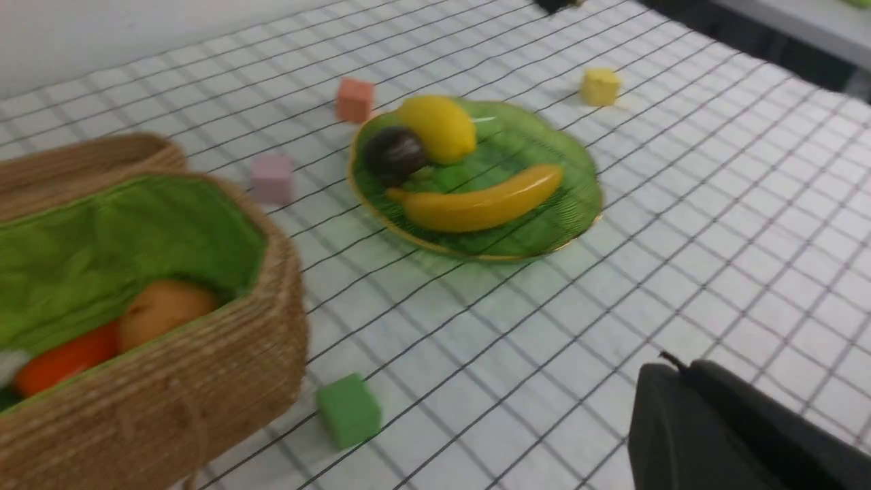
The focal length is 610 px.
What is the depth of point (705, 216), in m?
0.64
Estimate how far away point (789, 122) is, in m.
0.79
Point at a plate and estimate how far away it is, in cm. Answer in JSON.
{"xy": [521, 143], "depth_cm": 68.0}
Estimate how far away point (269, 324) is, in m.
0.37
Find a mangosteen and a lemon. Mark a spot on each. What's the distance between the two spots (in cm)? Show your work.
Mangosteen: at (395, 154), depth ≈ 58.0 cm
Lemon: at (431, 114), depth ≈ 61.4 cm
Gap in the image plane ≈ 5.6 cm
Depth gap = 61.4 - 58.0 = 3.4 cm
Straight-line distance = sqrt(gap in the image plane^2 + depth gap^2) = sqrt(5.6^2 + 3.4^2) = 6.6 cm
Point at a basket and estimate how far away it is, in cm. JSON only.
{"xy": [125, 427], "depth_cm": 33.2}
